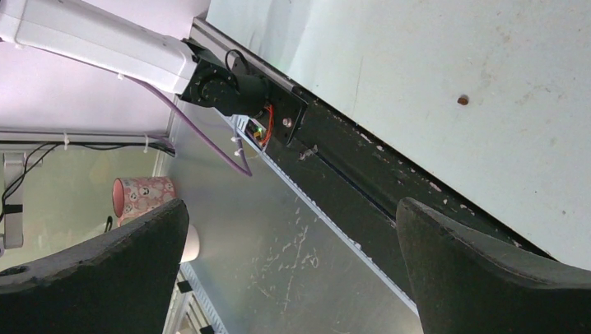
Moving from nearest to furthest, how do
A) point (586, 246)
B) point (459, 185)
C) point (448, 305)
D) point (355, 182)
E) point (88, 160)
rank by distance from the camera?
point (448, 305), point (586, 246), point (459, 185), point (355, 182), point (88, 160)

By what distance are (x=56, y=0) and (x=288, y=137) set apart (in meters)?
0.309

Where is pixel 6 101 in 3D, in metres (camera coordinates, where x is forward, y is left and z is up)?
(0.630, 0.526, 0.119)

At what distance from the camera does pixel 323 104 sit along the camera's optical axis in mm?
478

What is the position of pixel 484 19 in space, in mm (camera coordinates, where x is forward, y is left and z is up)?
(324, -174, 136)

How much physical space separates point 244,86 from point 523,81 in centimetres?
34.1

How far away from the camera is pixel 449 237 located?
0.324 ft

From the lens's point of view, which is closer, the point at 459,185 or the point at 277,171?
the point at 459,185

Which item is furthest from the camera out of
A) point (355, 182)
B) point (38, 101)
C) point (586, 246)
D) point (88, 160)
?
point (88, 160)

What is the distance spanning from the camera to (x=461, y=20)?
1.116 feet

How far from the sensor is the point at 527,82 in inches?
11.84

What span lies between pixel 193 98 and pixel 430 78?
28.7 centimetres

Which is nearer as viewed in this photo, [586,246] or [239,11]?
[586,246]

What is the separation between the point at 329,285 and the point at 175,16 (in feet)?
1.983

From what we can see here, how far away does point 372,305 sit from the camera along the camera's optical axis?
16.48 inches

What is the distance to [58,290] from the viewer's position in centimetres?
6.8

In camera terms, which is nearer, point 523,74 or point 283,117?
point 523,74

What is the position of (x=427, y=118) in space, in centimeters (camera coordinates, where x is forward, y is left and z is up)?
(36.7, -13.7, 5.0)

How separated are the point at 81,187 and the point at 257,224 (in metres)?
0.586

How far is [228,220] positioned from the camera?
2.140 ft

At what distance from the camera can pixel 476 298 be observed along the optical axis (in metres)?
0.084

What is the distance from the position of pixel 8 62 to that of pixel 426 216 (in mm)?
751

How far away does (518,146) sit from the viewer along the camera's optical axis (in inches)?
12.07
